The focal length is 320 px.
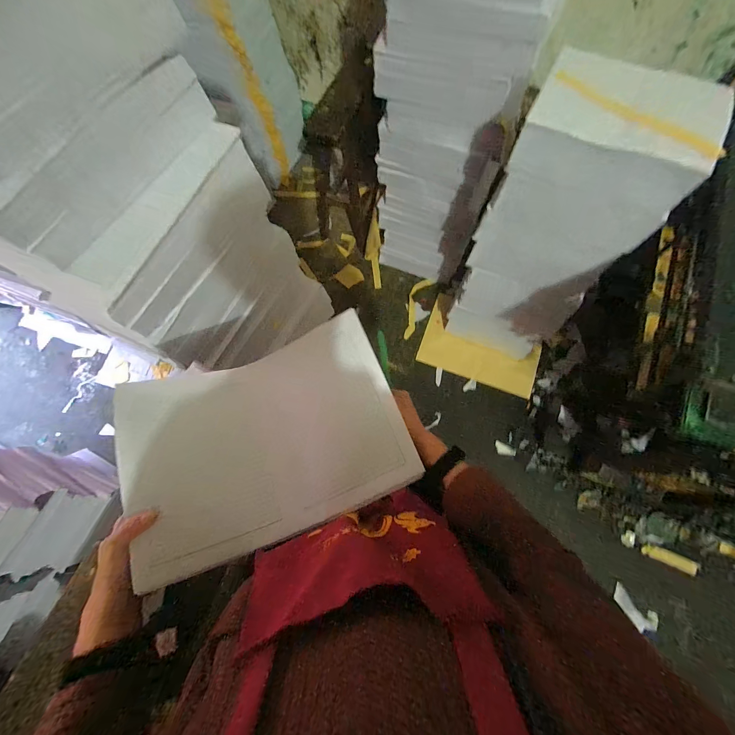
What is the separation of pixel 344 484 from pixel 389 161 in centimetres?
119.6

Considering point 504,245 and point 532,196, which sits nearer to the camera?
point 532,196

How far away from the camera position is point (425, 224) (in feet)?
4.592

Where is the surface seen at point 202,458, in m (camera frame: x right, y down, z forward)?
(-0.218, 0.119, 0.416)

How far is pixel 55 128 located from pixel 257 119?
1.479 metres

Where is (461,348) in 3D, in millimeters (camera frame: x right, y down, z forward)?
(450, -92, 1516)

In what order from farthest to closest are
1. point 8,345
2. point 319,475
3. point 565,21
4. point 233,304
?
point 8,345 > point 565,21 > point 233,304 > point 319,475

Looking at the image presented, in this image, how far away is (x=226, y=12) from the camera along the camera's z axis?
1.260m

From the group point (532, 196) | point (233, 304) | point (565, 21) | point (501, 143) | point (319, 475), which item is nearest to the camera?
point (319, 475)

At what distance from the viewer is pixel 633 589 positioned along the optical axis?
1280 millimetres

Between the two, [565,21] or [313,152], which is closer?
[565,21]

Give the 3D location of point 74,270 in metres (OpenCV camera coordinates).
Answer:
(-0.458, -0.151, 0.494)

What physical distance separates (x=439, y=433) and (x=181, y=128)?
1.326m

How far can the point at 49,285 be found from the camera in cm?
49.0

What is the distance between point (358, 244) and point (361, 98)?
0.595 m

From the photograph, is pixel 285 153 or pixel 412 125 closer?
pixel 412 125

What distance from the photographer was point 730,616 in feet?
3.995

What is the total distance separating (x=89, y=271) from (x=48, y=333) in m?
1.720

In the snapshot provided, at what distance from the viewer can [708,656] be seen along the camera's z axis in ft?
3.851

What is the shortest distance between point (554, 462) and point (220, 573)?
4.496ft

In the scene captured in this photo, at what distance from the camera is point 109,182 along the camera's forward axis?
46.6 centimetres

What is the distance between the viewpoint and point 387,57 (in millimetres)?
868

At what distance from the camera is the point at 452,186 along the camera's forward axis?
1.154 metres
